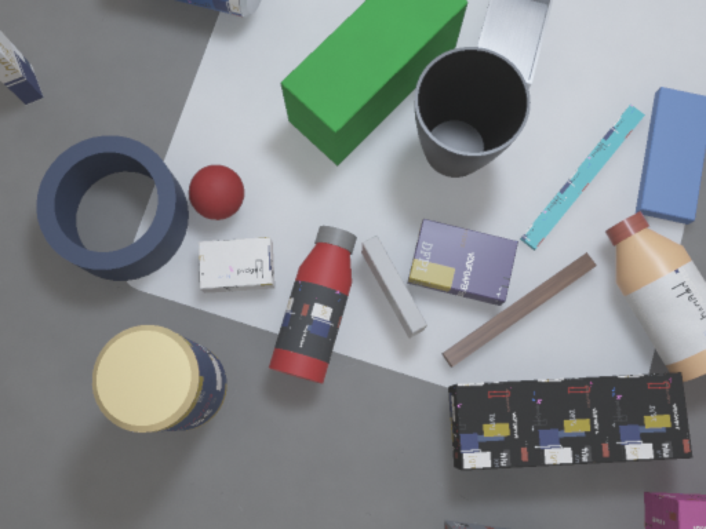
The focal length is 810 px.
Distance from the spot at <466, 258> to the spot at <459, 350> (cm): 7.0
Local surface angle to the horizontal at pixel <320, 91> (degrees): 0
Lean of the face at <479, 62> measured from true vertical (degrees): 5
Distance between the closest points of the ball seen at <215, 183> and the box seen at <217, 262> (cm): 1.6
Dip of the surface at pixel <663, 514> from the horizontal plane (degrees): 90
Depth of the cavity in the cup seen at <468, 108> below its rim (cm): 9.7
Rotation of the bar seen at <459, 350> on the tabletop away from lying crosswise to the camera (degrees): 34
